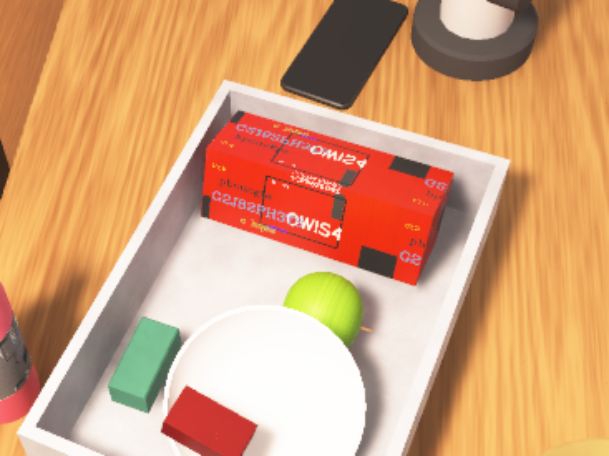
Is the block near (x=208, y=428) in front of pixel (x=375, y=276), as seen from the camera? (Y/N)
Y

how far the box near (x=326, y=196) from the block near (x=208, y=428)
0.222 meters

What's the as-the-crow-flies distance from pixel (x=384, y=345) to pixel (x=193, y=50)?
0.389 meters

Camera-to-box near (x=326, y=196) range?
0.890 meters

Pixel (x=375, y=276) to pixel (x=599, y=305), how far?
0.184 meters

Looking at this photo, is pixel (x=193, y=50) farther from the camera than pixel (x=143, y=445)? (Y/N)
Y

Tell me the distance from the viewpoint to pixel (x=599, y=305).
0.931 meters

